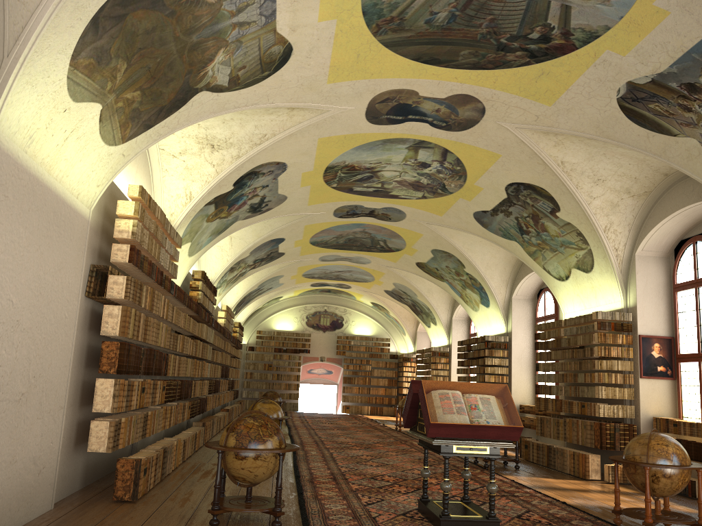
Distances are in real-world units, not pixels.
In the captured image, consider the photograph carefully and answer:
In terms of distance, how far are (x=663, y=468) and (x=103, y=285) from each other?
350 inches

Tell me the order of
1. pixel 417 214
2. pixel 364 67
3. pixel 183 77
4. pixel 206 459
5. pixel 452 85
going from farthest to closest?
pixel 417 214
pixel 206 459
pixel 452 85
pixel 364 67
pixel 183 77

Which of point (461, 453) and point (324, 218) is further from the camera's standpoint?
point (324, 218)

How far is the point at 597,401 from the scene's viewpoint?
15585mm

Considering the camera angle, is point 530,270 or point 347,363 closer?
point 530,270

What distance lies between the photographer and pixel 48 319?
7620 mm

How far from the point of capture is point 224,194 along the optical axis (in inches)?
567

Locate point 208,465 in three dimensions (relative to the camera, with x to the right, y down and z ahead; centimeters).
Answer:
(-303, 406, 1295)

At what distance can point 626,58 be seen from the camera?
9.49m

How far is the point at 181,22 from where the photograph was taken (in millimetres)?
7549

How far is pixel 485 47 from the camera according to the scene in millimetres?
10107

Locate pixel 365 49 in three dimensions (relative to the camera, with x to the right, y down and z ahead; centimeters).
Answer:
(24, -374, 1008)

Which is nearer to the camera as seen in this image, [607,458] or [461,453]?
[461,453]

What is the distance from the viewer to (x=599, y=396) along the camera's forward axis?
45.3 ft

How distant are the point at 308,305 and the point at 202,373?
67.8 feet

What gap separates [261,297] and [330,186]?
19.7 metres

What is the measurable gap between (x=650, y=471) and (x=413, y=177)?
32.7 feet

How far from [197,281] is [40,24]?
11.8m

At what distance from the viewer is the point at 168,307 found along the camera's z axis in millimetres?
12610

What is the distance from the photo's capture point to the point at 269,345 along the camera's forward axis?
124 ft

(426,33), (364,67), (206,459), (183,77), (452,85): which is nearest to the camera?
(183,77)

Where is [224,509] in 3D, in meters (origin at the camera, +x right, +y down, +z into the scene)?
(-1.61, 2.98, 7.73)

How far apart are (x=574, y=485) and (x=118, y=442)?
9189 millimetres
